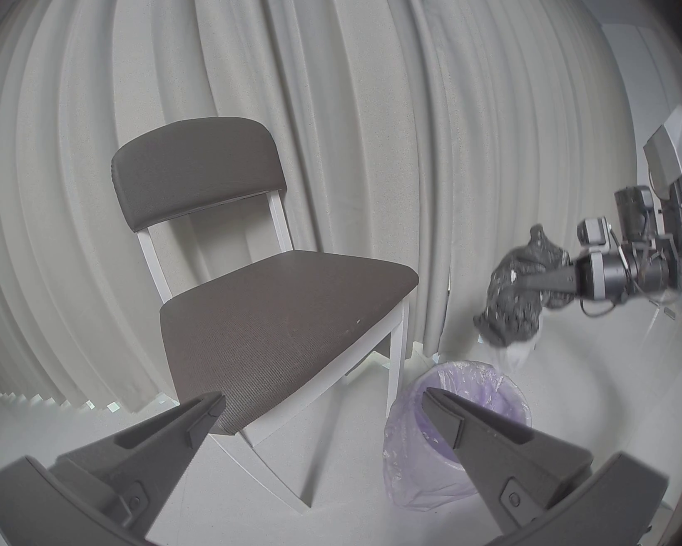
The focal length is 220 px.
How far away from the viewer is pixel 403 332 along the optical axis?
0.40 meters

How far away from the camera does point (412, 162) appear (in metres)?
0.47

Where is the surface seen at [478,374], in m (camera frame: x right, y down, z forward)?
(0.295, 0.208, 0.388)

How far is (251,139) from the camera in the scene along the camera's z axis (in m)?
0.44

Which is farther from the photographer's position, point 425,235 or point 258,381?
point 425,235

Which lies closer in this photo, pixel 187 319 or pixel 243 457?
pixel 243 457

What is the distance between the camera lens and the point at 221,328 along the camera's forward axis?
0.803 ft

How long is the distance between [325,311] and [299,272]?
0.521ft

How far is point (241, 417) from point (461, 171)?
2.141 ft

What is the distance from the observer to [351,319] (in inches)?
9.52

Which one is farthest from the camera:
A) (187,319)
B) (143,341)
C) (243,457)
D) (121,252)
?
(143,341)

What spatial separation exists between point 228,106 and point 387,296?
61.0cm

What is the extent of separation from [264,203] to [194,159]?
22.5 centimetres

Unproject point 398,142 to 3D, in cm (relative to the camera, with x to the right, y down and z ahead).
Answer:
(14.1, -31.0, 46.9)

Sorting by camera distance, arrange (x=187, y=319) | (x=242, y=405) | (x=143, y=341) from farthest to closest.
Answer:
(x=143, y=341) > (x=187, y=319) > (x=242, y=405)

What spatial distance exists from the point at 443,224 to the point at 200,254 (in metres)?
0.64

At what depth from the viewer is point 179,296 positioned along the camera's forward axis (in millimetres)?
370

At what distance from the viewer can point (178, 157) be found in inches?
13.40

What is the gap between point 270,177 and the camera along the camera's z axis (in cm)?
49.3

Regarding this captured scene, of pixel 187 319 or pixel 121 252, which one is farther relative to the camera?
pixel 121 252

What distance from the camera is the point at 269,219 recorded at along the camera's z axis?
0.58 m

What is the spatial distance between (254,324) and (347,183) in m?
0.38

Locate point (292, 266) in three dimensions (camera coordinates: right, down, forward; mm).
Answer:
(-101, -15, 439)
